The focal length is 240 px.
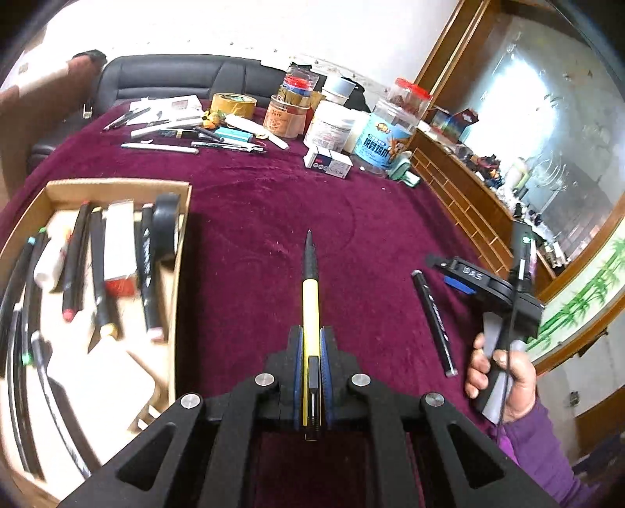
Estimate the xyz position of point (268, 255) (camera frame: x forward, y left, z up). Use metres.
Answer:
(0.240, 0.040, 0.014)

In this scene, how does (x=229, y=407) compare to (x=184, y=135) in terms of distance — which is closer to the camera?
(x=229, y=407)

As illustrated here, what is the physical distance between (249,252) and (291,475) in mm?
201

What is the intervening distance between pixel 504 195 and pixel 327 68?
1.360 m

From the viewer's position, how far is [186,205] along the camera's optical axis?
0.192 meters

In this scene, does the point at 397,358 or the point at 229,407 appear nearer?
the point at 229,407

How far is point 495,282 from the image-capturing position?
0.188m

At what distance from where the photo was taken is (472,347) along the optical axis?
0.262 m

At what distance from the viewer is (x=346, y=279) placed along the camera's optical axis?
258 mm

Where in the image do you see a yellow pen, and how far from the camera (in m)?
[311,300], 0.129 m

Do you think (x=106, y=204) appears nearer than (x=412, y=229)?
Yes

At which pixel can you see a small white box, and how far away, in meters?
(327,161), 0.386 meters

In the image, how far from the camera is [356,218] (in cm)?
34.5

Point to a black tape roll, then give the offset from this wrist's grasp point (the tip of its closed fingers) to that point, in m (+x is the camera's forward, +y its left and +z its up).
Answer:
(166, 224), offset (0.023, 0.105, 0.068)

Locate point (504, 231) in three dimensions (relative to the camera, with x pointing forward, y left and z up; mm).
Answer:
(740, -816, 157)

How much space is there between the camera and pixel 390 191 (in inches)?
18.16

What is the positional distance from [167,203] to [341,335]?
0.608 feet

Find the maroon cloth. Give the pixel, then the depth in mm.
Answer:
(273,203), 297 mm

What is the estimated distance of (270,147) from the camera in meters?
0.404

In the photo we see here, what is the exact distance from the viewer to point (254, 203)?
0.285m

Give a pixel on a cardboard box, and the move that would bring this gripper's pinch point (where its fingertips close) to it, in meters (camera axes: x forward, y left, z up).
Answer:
[116, 188], offset (0.046, 0.195, 0.118)

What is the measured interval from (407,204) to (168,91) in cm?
140.2
